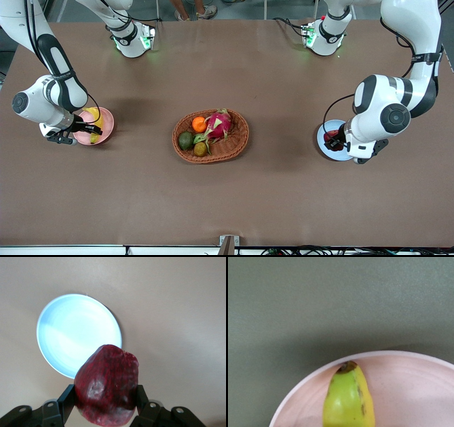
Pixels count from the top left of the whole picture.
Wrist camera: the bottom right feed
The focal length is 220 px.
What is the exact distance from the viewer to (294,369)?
0.602 feet

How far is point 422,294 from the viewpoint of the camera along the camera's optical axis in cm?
15.8

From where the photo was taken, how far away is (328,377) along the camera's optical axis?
0.163 m

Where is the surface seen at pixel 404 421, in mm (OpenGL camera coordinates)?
(50, -63, -167)

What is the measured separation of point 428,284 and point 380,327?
46 mm

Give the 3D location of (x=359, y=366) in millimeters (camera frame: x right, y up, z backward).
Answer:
(14, -18, -163)

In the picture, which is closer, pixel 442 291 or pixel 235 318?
pixel 442 291

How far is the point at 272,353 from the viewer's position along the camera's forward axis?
0.185 m

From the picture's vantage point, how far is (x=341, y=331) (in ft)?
0.566

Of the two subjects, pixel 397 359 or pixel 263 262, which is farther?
pixel 263 262

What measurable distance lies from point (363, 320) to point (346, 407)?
0.067 m

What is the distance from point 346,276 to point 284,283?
0.049m

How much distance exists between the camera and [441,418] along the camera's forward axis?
0.160 m

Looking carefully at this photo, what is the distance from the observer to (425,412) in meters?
0.162

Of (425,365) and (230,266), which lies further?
(230,266)

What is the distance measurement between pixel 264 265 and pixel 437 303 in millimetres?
135

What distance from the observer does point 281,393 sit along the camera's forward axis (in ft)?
0.618
